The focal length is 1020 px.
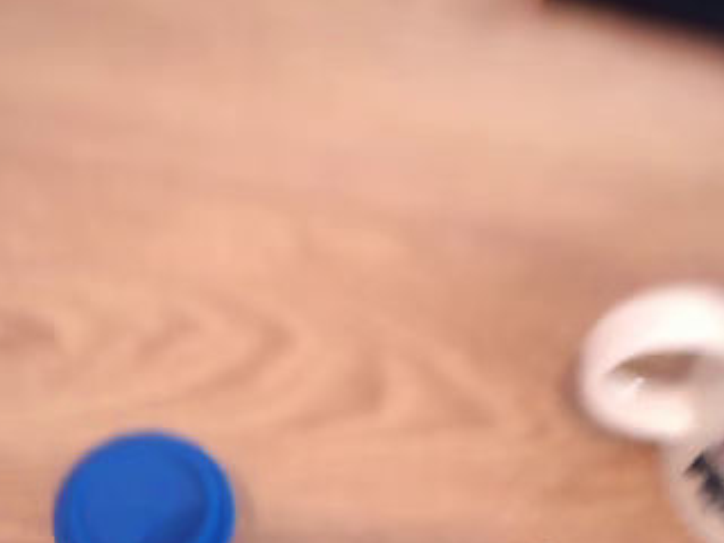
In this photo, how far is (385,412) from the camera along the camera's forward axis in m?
0.284

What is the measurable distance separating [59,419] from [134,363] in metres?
0.026

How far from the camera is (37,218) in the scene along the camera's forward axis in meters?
0.306

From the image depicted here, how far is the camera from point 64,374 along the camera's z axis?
10.84 inches

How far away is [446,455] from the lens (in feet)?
0.912

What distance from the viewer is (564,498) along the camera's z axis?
0.903ft

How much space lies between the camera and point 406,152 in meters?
0.344

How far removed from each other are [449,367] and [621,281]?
68 millimetres

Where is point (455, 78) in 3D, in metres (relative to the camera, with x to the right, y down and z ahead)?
(0.033, -0.068, 0.369)

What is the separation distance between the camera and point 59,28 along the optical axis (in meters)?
0.353

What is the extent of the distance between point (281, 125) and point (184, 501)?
14.5 cm

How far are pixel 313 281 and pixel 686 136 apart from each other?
15.1 cm

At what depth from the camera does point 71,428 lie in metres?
0.266

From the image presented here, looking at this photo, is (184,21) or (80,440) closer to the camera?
(80,440)

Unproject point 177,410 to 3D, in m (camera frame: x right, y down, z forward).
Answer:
(-0.050, 0.038, 0.273)

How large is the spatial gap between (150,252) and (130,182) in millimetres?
28

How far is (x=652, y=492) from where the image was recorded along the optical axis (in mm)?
280

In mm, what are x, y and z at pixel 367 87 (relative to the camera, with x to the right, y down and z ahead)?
(2, -63, 359)

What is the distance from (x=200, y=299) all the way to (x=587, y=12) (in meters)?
0.194

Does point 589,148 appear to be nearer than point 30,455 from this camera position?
No

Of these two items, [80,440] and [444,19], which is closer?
[80,440]
